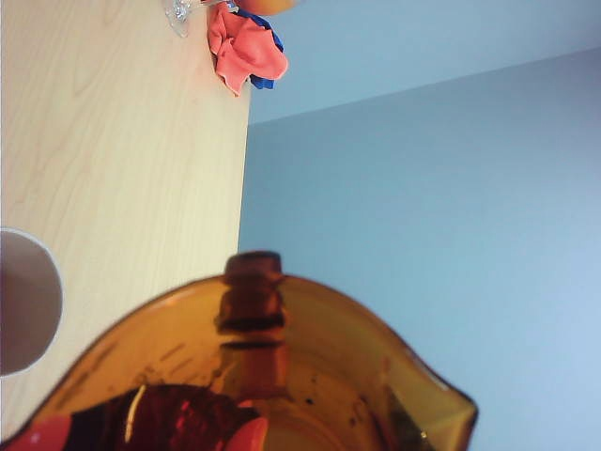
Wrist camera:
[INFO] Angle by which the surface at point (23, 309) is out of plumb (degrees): 5
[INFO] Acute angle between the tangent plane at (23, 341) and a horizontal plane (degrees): 83
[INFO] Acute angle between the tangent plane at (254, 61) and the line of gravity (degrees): 14
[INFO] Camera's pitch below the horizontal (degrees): 14
